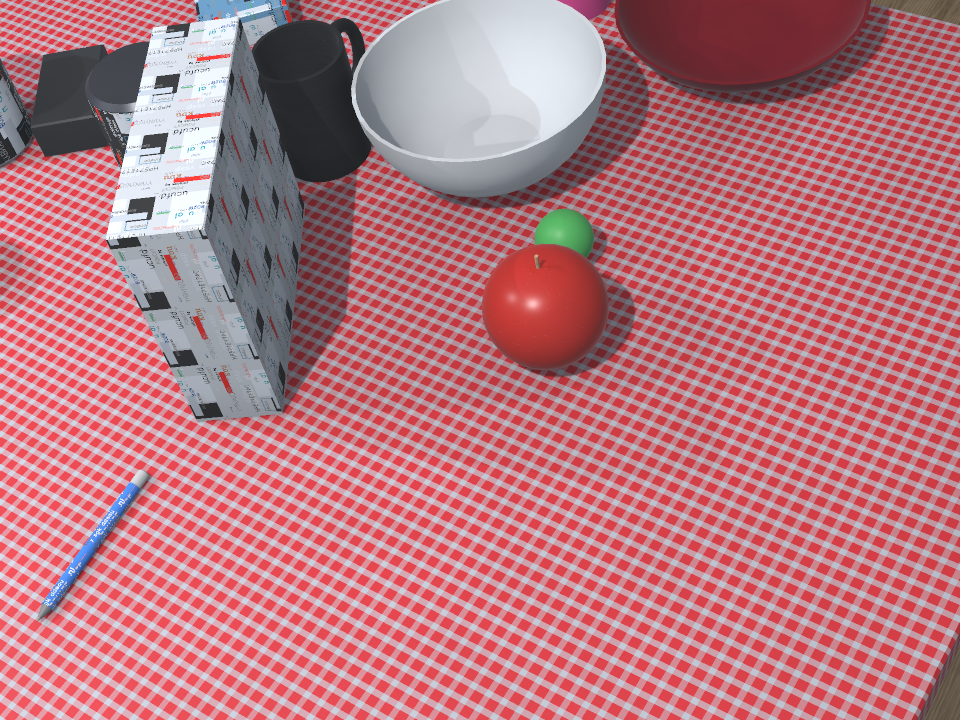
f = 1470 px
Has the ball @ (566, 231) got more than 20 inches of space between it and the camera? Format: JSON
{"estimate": true}
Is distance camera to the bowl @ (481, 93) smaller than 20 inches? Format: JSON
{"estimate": false}
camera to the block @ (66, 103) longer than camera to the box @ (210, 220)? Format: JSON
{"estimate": true}
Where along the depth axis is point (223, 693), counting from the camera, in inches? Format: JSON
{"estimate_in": 32.7}
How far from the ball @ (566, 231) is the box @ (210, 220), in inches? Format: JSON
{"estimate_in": 9.7}
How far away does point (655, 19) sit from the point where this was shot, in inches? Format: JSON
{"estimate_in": 44.3}
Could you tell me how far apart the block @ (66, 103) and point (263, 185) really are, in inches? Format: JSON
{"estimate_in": 10.5}
